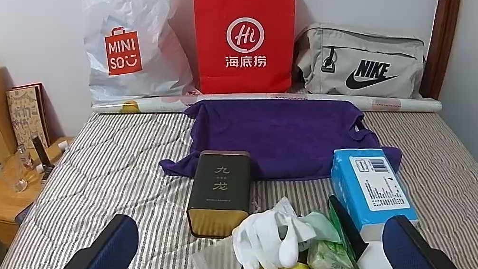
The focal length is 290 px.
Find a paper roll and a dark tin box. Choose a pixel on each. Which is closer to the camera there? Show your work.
Paper roll: pixel (163, 104), depth ≈ 63.1 cm
Dark tin box: pixel (221, 191), depth ≈ 37.3 cm
Compare the depths: 37.3 < 63.1
Answer: dark tin box
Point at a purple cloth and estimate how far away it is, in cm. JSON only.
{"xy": [281, 136], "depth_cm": 58.2}
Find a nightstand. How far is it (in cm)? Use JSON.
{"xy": [14, 198], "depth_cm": 59.3}
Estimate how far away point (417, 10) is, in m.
0.748
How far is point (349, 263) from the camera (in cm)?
30.2
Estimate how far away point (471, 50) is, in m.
0.668
